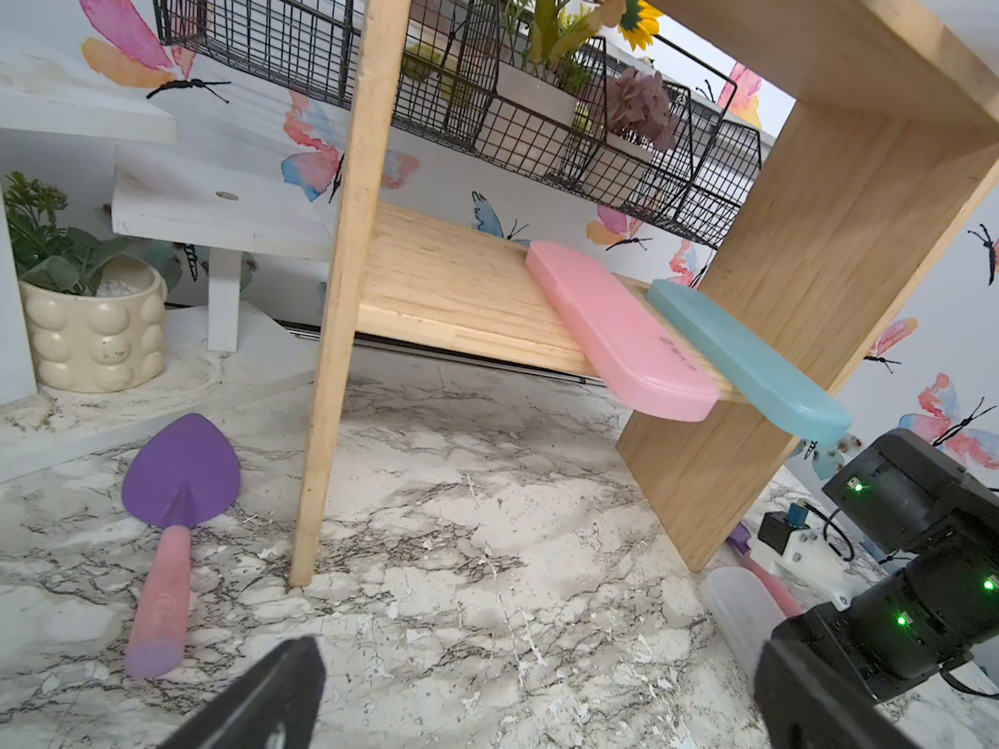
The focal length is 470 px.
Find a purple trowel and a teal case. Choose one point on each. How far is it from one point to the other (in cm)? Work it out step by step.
Purple trowel: pixel (182, 479), depth: about 35.3 cm
Teal case: pixel (798, 406), depth: about 30.6 cm
Offset across the image: about 44.3 cm
Depth offset = 35.3 - 30.6 = 4.7 cm
Straight-line distance = sqrt(offset across the image^2 + depth offset^2) = sqrt(44.3^2 + 4.7^2) = 44.5 cm
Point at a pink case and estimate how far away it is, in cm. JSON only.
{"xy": [645, 366], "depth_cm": 25.9}
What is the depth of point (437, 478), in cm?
46.7
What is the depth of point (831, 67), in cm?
32.8
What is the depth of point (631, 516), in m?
0.530
